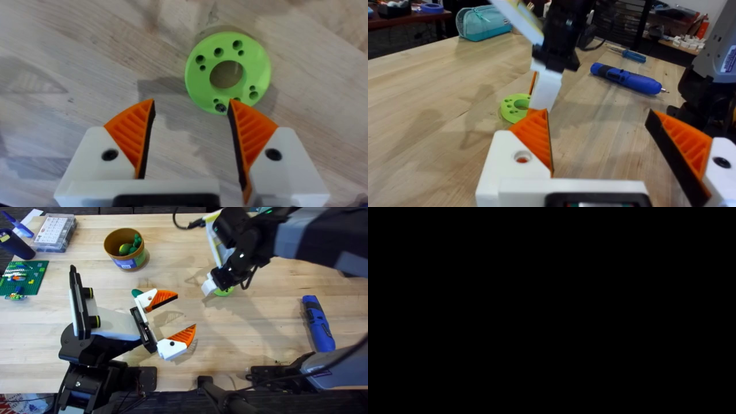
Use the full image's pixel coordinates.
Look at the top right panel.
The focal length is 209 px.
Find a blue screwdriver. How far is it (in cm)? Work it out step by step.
Position in the image: (627, 77)
Endpoints: (590, 68), (661, 90)
Span in the image = √((661 - 590)² + (90 - 68)²) = 74 px
Actual span ≈ 21.2 cm
Distance = focal length · actual span / span in the image = 209 · 21.2 / 74 = 59.9 cm
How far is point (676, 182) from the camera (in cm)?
36.4
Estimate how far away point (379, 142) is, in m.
0.332
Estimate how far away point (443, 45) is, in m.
0.660
